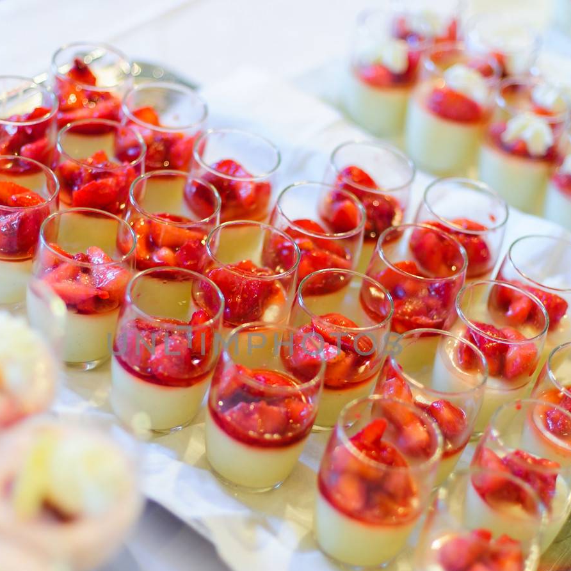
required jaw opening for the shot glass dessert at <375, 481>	5.0 centimeters
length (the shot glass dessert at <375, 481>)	7.5 centimeters
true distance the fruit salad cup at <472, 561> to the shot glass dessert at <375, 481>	5.3 centimeters
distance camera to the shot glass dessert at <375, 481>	63.6 centimeters
